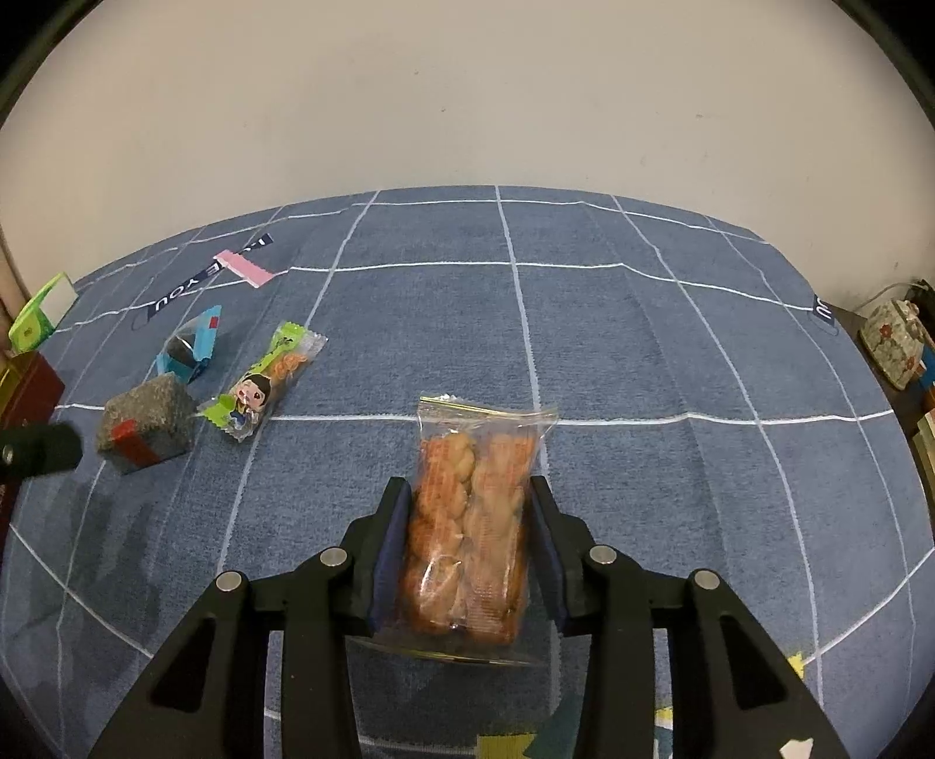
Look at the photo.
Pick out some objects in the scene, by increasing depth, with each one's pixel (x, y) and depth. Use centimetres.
1. green snack packet: [238, 412]; 13.6 cm
2. blue snack wrapper: [189, 350]; 15.7 cm

